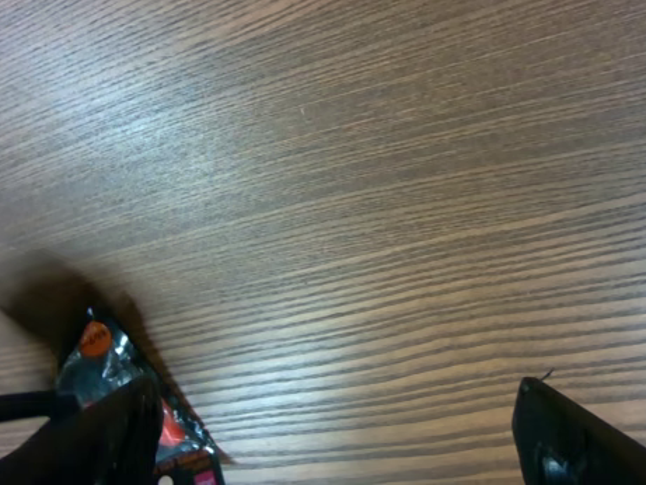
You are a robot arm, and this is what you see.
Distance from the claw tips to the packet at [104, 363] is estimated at 8.9 in.
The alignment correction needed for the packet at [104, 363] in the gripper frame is 5.5 in to the left and 4.4 in down.
